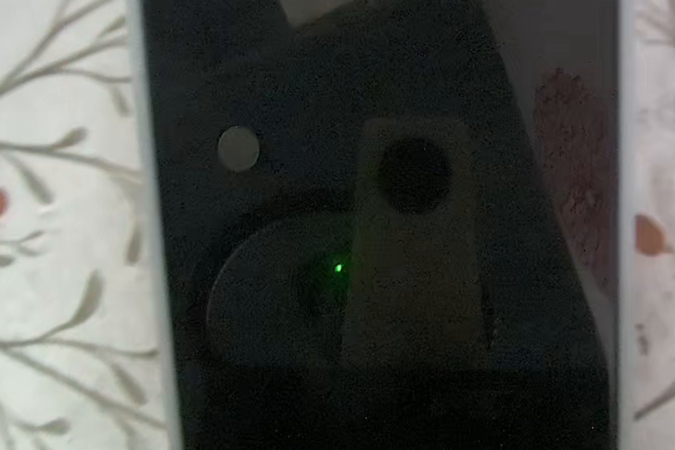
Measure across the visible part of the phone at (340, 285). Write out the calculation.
Actual span ≈ 7.7 cm
Opposite edges: (157, 289), (624, 280)
Span in the image = √((624 − 157)² + (289 − 280)²) = 467 px
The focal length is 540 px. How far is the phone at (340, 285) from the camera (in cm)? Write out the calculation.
Distance = focal length × actual span / span in the image = 540 × 7.7 / 467 = 8.9 cm
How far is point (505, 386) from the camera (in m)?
0.09
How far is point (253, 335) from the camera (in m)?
0.09
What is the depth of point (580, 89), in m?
0.08
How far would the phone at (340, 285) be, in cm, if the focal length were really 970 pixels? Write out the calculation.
Distance = focal length × actual span / span in the image = 970 × 7.7 / 467 = 16.0 cm
